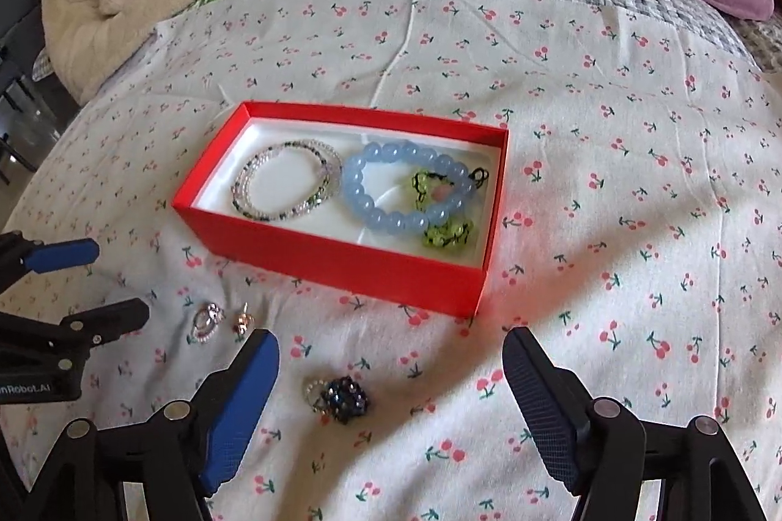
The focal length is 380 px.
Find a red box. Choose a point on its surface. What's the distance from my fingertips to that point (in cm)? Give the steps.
Where the fingertips would meet: pixel (395, 339), depth ≈ 12.9 cm
Red box: pixel (419, 281), depth ≈ 17.7 cm
Ahead = object depth - fingertip depth = 17.7 - 12.9 = 4.8 cm
Right of the fingertips ≈ 1.2 cm
Down from the fingertips ≈ -1.5 cm
Straight-line distance = √(ahead² + right² + down²) = √(4.8² + 1.2² + (-1.5)²) = 5.2 cm
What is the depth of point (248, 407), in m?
0.086
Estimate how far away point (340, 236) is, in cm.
19.6
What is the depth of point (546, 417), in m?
0.079
